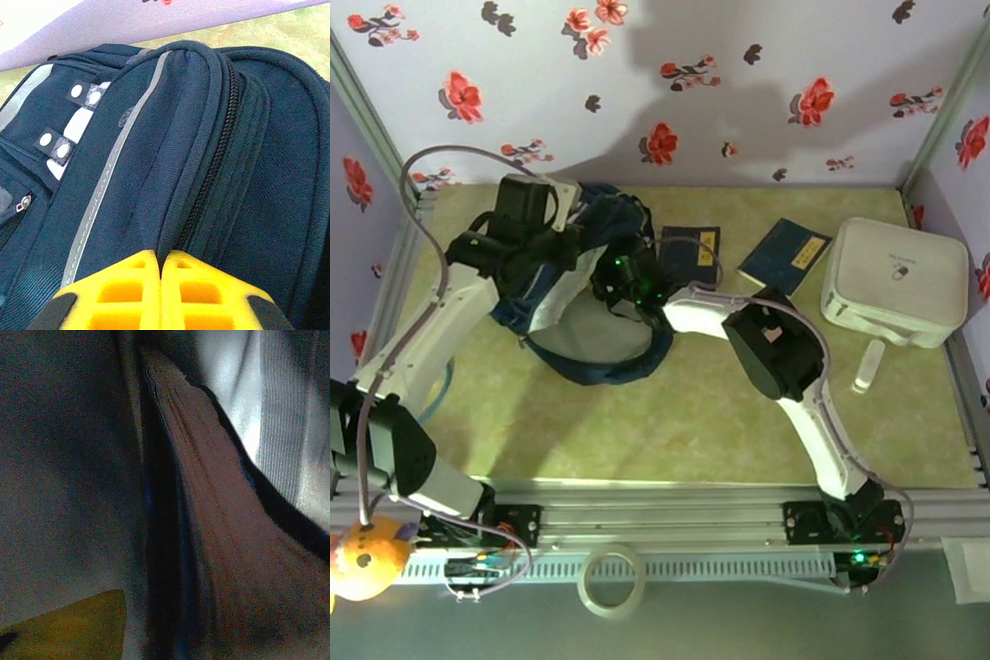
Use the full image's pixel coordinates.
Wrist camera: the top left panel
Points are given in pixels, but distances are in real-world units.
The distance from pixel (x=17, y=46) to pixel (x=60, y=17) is 82 millimeters.
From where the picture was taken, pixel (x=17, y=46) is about 401 millimeters away.
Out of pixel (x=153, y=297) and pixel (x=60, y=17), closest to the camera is pixel (x=153, y=297).
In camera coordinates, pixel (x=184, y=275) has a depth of 73 millimeters.
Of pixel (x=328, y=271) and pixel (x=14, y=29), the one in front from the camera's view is pixel (x=328, y=271).
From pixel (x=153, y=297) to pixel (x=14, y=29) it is 443 millimeters.
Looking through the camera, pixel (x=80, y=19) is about 400 millimeters away.
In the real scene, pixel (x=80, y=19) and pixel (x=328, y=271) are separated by 434 millimeters, point to point.
